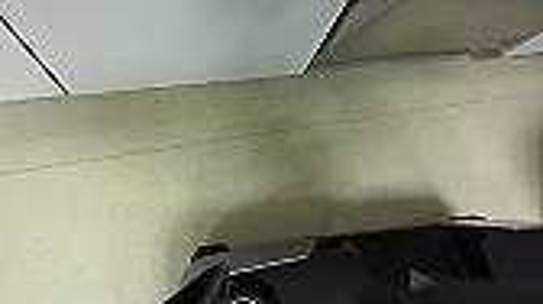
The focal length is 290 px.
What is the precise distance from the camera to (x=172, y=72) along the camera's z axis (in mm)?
683

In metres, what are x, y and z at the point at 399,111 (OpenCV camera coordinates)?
(0.369, -0.118, 0.845)

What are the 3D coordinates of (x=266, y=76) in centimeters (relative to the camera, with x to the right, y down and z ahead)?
(-1.2, -20.2, 77.8)

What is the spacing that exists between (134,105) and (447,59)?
0.942 m

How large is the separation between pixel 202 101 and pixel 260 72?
0.550 ft

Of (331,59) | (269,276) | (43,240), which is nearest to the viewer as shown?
(269,276)

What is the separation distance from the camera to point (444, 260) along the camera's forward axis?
18.36 inches

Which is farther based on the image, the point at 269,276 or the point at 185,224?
the point at 185,224

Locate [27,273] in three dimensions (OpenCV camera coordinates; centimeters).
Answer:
(-46.9, 23.3, 56.3)

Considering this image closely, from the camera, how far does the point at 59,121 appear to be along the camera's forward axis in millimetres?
642

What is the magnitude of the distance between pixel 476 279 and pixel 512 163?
0.629 meters

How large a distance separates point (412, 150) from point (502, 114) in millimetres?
380

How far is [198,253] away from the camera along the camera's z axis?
515 millimetres

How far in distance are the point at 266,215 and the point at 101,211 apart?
351mm

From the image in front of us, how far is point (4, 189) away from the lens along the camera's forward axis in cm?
59.0

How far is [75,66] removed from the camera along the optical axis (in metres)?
0.585

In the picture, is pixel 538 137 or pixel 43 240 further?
pixel 538 137

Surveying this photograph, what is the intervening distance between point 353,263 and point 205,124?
46.8cm

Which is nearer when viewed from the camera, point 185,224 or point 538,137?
point 185,224

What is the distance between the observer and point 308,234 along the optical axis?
0.691 metres

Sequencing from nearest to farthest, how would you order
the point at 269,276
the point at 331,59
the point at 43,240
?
the point at 269,276 < the point at 43,240 < the point at 331,59

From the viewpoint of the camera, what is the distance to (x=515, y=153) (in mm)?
904

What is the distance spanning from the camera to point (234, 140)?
2.337 feet
